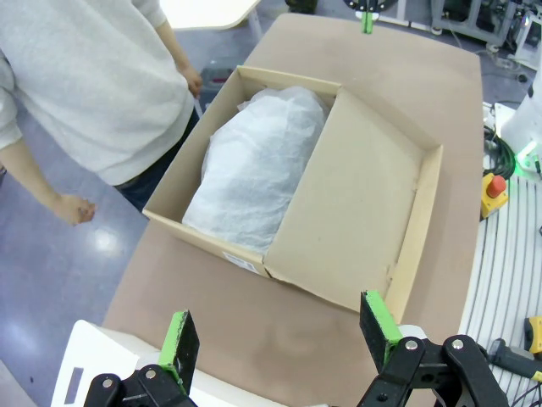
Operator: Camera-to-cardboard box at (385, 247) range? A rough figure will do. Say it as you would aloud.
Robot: Forty-seven centimetres.
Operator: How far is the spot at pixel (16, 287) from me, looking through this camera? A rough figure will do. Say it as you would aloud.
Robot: One hundred seventy-three centimetres.
